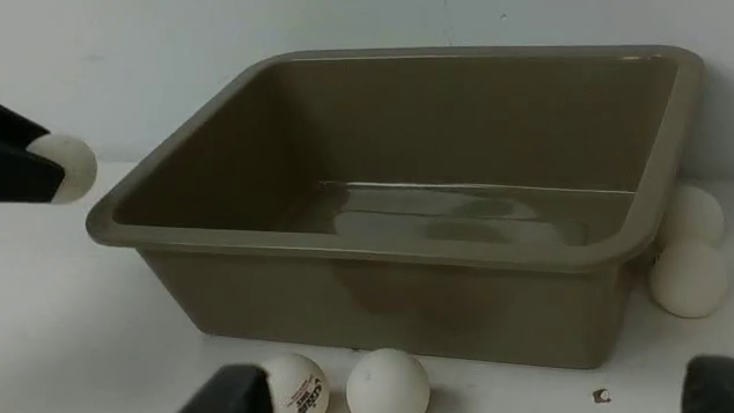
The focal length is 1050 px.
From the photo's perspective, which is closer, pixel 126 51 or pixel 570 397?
pixel 570 397

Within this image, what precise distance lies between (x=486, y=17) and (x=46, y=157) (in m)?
0.280

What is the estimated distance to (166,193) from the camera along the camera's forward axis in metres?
0.629

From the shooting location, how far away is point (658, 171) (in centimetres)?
50.3

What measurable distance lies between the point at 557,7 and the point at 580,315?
0.231m

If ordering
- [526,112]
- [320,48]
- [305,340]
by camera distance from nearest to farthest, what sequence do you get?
[305,340] < [526,112] < [320,48]

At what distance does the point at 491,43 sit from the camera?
675 millimetres

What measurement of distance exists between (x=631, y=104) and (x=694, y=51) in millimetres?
50

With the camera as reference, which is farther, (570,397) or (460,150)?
(460,150)

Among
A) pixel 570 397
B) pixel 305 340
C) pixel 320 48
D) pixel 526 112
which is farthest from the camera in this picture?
pixel 320 48

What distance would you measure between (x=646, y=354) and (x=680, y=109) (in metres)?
0.132

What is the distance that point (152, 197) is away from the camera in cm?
61.9

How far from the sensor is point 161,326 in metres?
0.656

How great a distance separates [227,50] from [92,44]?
11.8 cm

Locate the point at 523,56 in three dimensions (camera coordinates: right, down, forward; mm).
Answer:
(96, -92, 635)

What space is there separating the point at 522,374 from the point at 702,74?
0.200 meters

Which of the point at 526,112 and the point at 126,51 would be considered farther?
the point at 126,51

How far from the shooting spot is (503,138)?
674 mm

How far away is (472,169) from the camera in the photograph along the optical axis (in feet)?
2.282

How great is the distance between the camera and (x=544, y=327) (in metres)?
0.510

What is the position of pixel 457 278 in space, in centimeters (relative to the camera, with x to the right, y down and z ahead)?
(4.3, 3.4, 49.7)

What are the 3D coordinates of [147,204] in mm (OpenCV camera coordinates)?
(-126, -2, 615)

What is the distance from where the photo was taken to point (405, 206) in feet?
2.318
